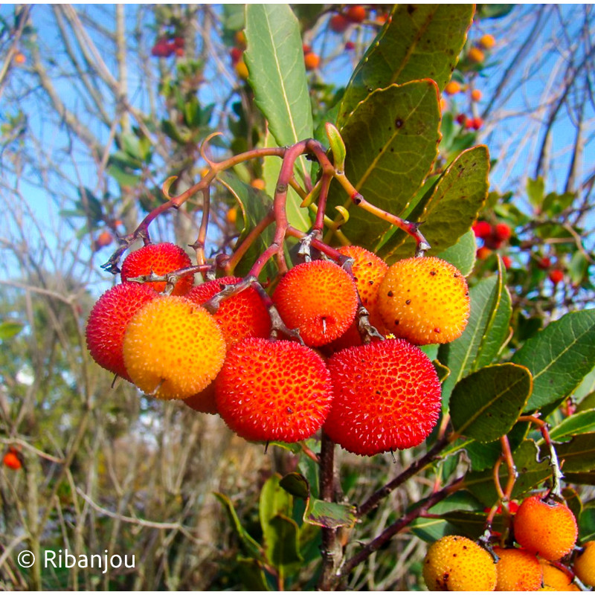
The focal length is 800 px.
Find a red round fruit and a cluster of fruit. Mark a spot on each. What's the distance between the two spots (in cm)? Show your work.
Red round fruit: at (381, 397), depth ≈ 14.8 cm
Cluster of fruit: at (300, 368), depth ≈ 14.7 cm
Offset across the image ≈ 1.6 cm
Depth offset = 14.8 - 14.7 = 0.1 cm
Total distance = sqrt(offset across the image^2 + depth offset^2) = sqrt(1.6^2 + 0.1^2) = 1.6 cm
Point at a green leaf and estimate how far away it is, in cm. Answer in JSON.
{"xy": [387, 154], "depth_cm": 17.2}
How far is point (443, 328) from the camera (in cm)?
15.6
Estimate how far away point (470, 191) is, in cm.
17.1
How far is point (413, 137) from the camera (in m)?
0.168
